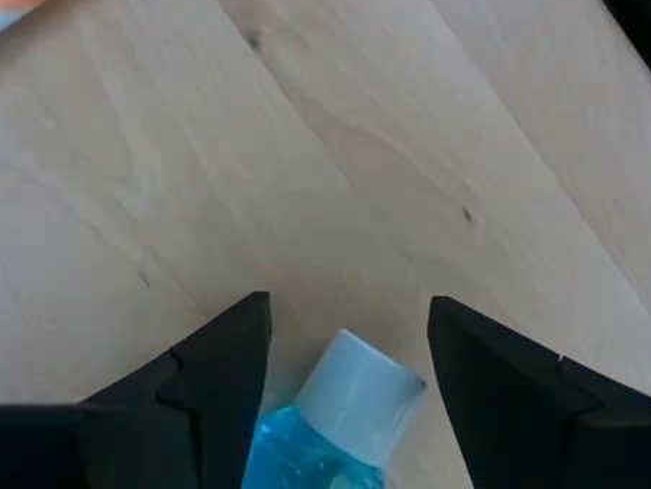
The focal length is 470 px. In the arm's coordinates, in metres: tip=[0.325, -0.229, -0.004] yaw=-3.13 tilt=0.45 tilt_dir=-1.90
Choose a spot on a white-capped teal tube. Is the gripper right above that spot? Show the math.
White-capped teal tube: pixel (335, 417)
Spot straight below the gripper: (346, 313)
Offset right in the picture ≈ -0.005 m
Offset up in the picture ≈ -0.021 m
Picture right, in the arm's axes = (cos(yaw), sin(yaw)) = (cos(-3.13), sin(-3.13)) = (-1.000, -0.012)
Picture up, in the arm's axes = (-sin(yaw), cos(yaw)) = (0.012, -1.000)
Move = offset right · picture right + offset up · picture up = -0.005 · (-1.000, -0.012) + (-0.021) · (0.012, -1.000) = (0.005, 0.021) m
Goal = tip + move = (0.325, -0.229) + (0.005, 0.021) = (0.330, -0.208) m
Distance to move = √(0.005² + 0.021²) = 0.022 m
Lined up (within 0.02 m)? 0.022 ≥ 0.02, so no
